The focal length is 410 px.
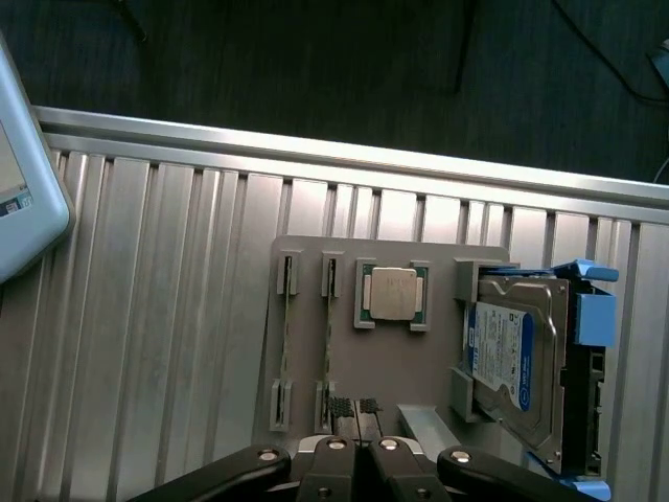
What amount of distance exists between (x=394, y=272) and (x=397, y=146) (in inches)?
38.11

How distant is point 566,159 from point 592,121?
0.153 m

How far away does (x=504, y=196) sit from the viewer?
1.215 ft

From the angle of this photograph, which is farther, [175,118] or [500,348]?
[175,118]

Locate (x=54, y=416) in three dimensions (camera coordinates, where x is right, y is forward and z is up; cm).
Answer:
(-24.1, 35.2, -13.9)

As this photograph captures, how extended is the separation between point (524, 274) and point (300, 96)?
110.3 centimetres

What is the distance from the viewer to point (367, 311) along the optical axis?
345 millimetres

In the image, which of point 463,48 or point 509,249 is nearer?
point 509,249

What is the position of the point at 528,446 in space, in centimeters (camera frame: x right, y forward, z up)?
(11.4, 23.8, -11.1)

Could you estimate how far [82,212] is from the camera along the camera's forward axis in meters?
0.359

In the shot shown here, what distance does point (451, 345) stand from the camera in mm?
357

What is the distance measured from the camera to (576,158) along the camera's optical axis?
126.5 cm

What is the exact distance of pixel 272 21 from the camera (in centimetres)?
124.3

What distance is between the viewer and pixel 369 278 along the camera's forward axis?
0.344 metres

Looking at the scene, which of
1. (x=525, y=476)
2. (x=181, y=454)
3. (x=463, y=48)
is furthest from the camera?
(x=463, y=48)

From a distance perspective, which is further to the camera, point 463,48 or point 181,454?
point 463,48

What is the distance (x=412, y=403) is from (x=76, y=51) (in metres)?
1.405

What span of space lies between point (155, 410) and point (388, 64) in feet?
3.915

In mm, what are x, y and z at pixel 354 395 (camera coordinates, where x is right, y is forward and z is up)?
(18, 351, -120)

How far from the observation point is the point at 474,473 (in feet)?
0.313

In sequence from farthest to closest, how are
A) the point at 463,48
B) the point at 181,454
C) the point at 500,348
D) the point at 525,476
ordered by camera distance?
the point at 463,48
the point at 181,454
the point at 500,348
the point at 525,476

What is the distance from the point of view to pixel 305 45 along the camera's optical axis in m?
1.242

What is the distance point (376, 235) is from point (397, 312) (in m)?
0.070
